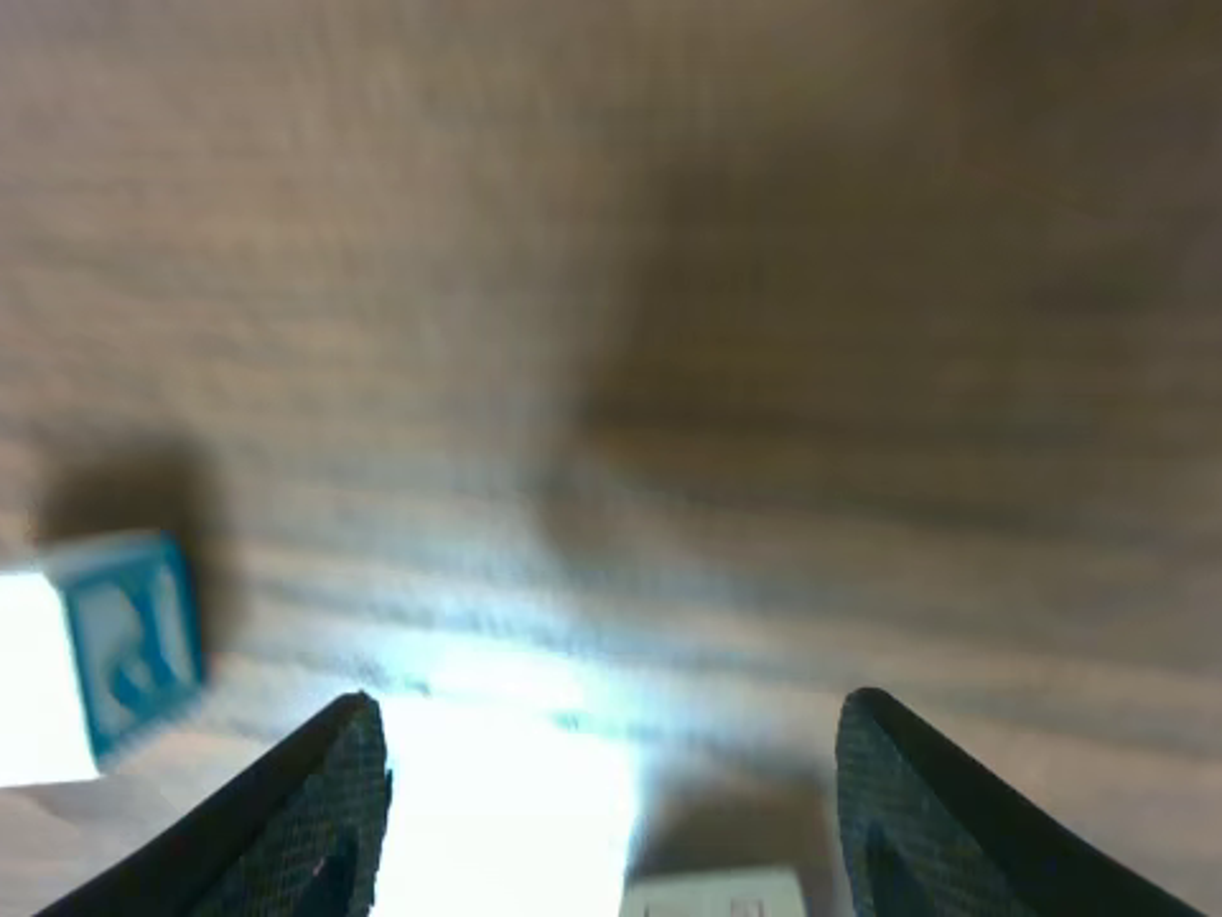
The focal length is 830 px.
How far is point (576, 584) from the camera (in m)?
0.137
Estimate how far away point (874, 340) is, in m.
0.129
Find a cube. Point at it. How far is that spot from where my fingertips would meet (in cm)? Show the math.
Where the fingertips would meet: at (599, 758), depth ≈ 9.5 cm
Cube: at (34, 658), depth ≈ 11.6 cm
Forward = object depth − fingertip depth = 11.6 − 9.5 = 2.1 cm
Right of the fingertips ≈ -8.0 cm
Down from the fingertips ≈ -0.6 cm
Distance = √(forward² + right² + down²) = √(2.1² + (-8.0)² + (-0.6)²) = 8.3 cm
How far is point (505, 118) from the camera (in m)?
0.133
